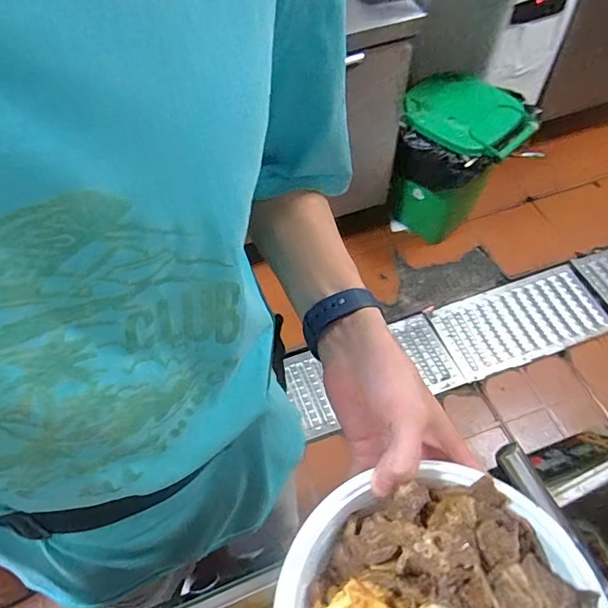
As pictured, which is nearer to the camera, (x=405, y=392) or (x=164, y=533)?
(x=405, y=392)

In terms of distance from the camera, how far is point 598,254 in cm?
177.1

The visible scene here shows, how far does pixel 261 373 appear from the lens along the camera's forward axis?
0.367m

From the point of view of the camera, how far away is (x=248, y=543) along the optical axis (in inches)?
46.10

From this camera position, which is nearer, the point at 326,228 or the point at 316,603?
the point at 316,603

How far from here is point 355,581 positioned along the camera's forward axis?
0.880 feet

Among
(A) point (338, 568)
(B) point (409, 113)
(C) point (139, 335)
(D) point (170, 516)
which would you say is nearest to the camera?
(C) point (139, 335)

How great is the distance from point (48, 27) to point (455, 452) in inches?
11.84

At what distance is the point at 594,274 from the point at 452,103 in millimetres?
867

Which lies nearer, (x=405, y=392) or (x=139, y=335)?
(x=139, y=335)

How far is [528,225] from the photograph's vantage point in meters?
2.024

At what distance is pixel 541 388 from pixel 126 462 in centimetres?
154.2

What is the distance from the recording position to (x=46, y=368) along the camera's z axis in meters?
0.225

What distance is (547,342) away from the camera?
1.673 metres

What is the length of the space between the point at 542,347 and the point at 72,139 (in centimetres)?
175.4

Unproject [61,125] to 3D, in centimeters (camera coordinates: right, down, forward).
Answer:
(-9.0, -6.6, 18.1)

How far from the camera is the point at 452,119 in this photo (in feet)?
4.784

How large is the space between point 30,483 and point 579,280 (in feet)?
6.360

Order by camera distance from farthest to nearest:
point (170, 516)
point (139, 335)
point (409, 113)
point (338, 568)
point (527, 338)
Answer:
point (527, 338), point (409, 113), point (170, 516), point (338, 568), point (139, 335)

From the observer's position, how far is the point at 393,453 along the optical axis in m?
0.275

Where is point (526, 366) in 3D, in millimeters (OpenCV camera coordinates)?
(741, 211, 1595)

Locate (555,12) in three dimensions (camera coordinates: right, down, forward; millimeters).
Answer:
(765, -884, 1518)

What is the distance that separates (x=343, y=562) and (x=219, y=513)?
18.7cm
